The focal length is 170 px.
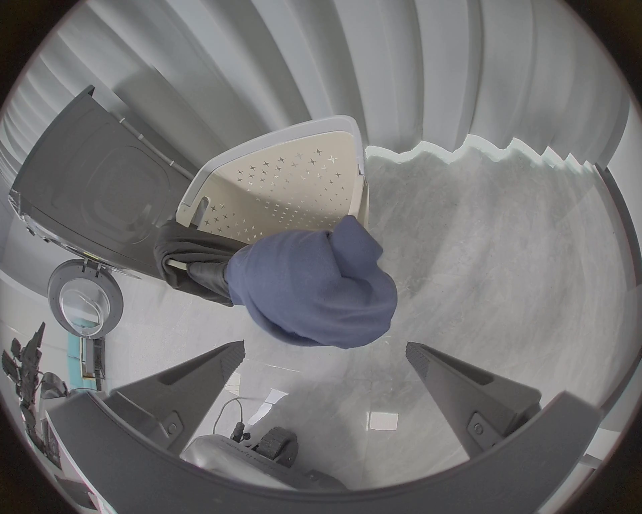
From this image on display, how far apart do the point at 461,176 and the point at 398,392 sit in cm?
69.8

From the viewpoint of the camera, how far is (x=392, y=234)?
49.3 centimetres

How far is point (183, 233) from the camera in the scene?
0.288m

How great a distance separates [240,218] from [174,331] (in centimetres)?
76.5

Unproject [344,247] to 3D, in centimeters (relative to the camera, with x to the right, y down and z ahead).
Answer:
(1.8, -0.7, 12.8)

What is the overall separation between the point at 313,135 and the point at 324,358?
0.513 m

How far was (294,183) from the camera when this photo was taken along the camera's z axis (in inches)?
14.97

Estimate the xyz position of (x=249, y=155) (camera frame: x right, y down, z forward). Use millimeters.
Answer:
(-148, -210, 317)

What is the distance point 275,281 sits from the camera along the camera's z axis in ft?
0.452

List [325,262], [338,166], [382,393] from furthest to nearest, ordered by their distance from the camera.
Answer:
[382,393], [338,166], [325,262]

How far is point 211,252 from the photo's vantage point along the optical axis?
0.990ft

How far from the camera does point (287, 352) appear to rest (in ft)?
1.548

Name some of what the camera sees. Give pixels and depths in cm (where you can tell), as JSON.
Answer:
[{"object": "navy garment", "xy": [315, 287], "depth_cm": 13.4}, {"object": "beige laundry basket", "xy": [267, 144], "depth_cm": 29.1}, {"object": "grey washing machine", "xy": [86, 187]}, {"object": "black garment", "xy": [187, 258], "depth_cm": 25.9}]

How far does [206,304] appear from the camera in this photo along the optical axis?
0.661m

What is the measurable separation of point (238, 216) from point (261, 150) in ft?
0.685

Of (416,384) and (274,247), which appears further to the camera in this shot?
(416,384)

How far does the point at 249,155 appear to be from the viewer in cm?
31.7
